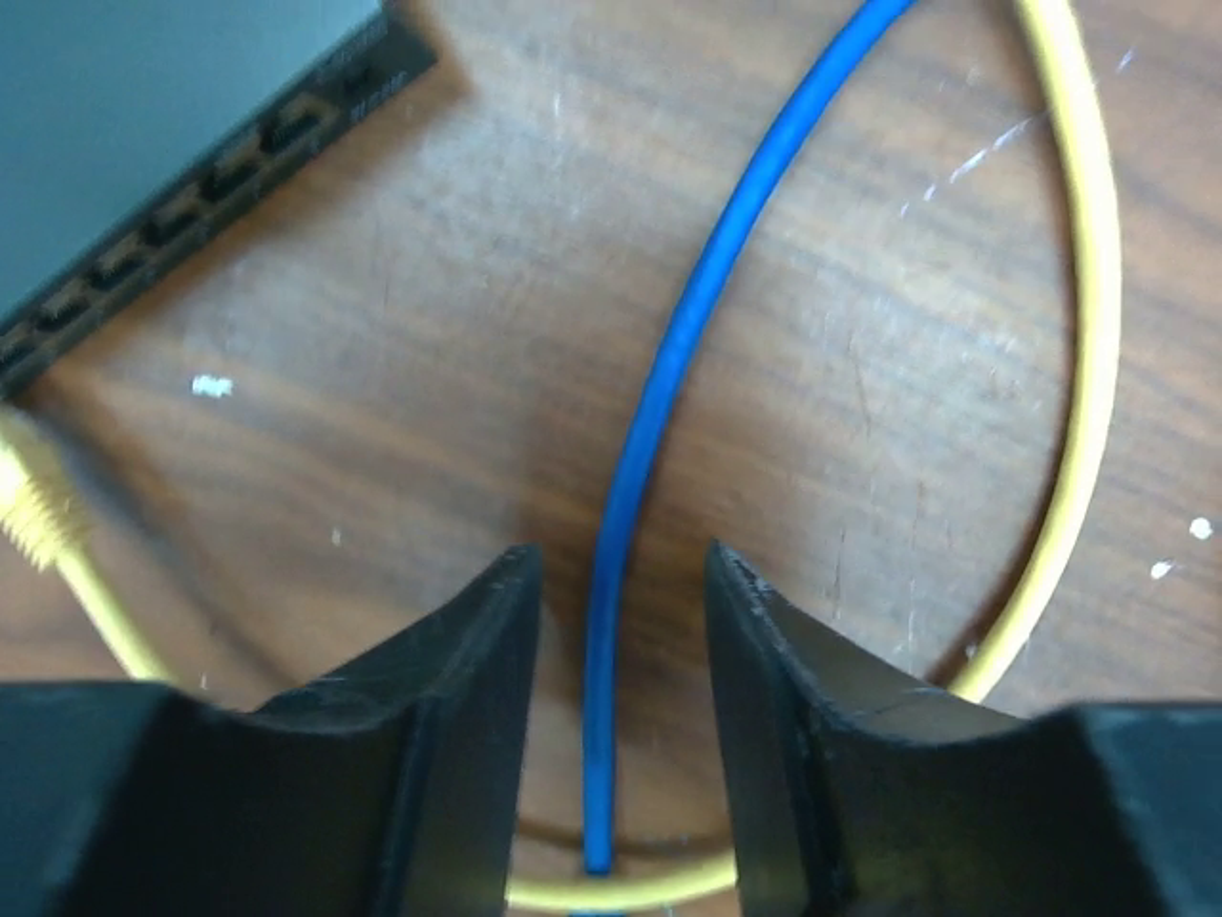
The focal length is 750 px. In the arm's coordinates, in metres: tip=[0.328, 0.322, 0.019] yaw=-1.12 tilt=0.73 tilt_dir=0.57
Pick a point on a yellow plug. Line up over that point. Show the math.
Yellow plug: pixel (41, 505)
Spot straight below the gripper: (619, 558)
Gap right in the image ≈ -0.111 m
Gap up in the image ≈ 0.012 m
Image right, in the arm's axes = (cos(yaw), sin(yaw)) = (cos(-1.12), sin(-1.12)) = (0.436, -0.900)
Image up, in the arm's axes = (-sin(yaw), cos(yaw)) = (0.900, 0.436)
Move = gap right × image right + gap up × image up = -0.111 × (0.436, -0.900) + 0.012 × (0.900, 0.436) = (-0.038, 0.105) m
Goal = tip + move = (0.328, 0.322) + (-0.038, 0.105) = (0.290, 0.427) m
Distance to move = √((-0.038)² + 0.105²) = 0.112 m
Lined up already (within 0.02 m)? 0.112 ≥ 0.02, so no
